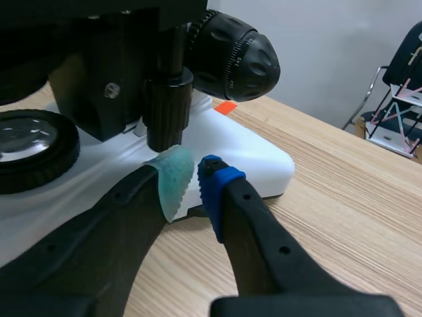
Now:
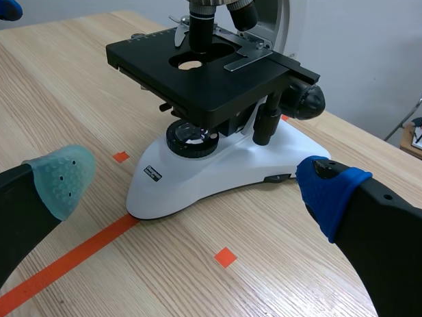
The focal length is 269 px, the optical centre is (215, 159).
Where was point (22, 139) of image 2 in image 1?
out of view
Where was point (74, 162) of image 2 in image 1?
moved
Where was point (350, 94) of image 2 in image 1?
[296, 92]
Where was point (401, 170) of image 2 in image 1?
[385, 172]
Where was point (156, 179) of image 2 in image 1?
out of view
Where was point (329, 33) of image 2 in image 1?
[269, 28]
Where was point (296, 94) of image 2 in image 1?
[226, 50]
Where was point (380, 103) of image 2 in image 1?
[327, 101]
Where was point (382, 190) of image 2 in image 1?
on the gripper
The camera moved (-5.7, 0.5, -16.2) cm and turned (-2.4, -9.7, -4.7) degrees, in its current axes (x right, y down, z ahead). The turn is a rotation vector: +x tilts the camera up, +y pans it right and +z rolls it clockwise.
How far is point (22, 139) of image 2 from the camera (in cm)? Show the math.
Same point in image 1: out of view, so can't triangulate
Depth by eye: about 40.4 cm
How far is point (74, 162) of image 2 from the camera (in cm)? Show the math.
Same point in image 1: it moved, so can't triangulate
Depth by eye: about 10.0 cm
